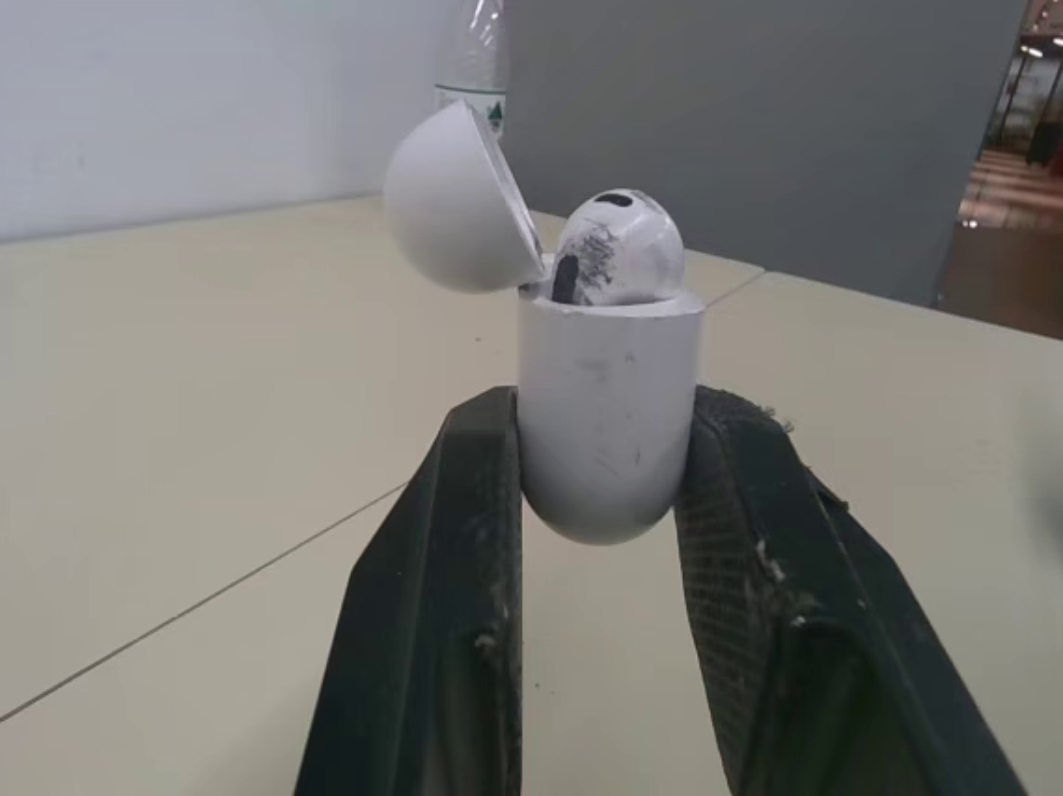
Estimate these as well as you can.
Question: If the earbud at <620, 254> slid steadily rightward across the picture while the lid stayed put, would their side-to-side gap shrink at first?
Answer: No.

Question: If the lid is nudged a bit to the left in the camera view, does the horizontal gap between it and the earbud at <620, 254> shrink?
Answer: No.

